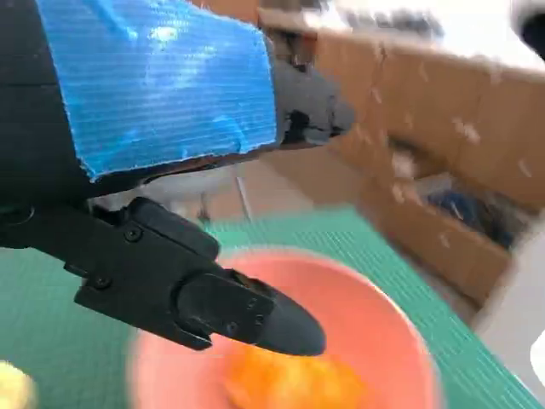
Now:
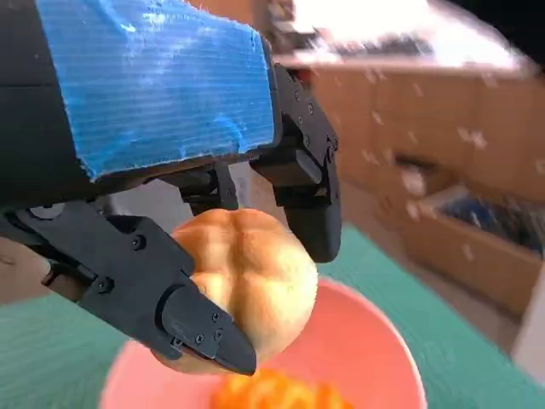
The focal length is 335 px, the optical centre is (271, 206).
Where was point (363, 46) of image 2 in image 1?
[374, 18]
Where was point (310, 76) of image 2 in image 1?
[316, 42]
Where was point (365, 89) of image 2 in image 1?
[370, 64]
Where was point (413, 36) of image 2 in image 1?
[426, 15]
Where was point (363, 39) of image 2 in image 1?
[375, 11]
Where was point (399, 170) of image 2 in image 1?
[390, 152]
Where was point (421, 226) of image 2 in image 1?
[403, 210]
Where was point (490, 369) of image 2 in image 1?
[473, 356]
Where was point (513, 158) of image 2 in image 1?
[501, 155]
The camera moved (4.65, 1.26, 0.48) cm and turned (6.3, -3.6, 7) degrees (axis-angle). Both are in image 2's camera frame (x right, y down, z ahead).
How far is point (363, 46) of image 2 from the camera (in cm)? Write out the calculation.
Match in image 1: (374, 18)
Lens distortion: small
Corrected for the turn = (374, 18) rotated by (-6.3, 3.6, -7) degrees = (370, 49)
Disparity in x = 370 - 363 = 7 px, too small to triangulate
Depth: about 205.1 cm
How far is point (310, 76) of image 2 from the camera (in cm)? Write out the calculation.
Match in image 1: (316, 42)
Lens distortion: small
Corrected for the turn = (316, 42) rotated by (-6.3, 3.6, -7) degrees = (318, 79)
Disparity in x = 318 - 310 = 8 px, too small to triangulate
Depth: about 226.0 cm
